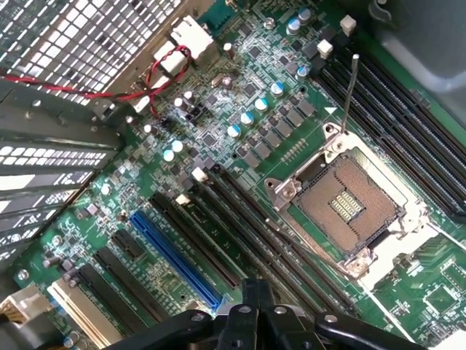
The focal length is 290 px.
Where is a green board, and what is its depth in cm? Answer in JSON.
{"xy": [421, 293], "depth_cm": 19.9}
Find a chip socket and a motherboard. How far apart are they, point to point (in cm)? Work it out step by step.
Chip socket: pixel (344, 200), depth ≈ 20.2 cm
Motherboard: pixel (246, 182), depth ≈ 20.9 cm
Gap across the image ≈ 7.0 cm
Depth gap = 20.9 - 20.2 = 0.7 cm
Total distance = sqrt(gap across the image^2 + depth gap^2) = sqrt(7.0^2 + 0.7^2) = 7.0 cm
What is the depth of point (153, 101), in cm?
20.8
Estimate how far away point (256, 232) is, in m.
0.205
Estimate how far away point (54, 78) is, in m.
0.143
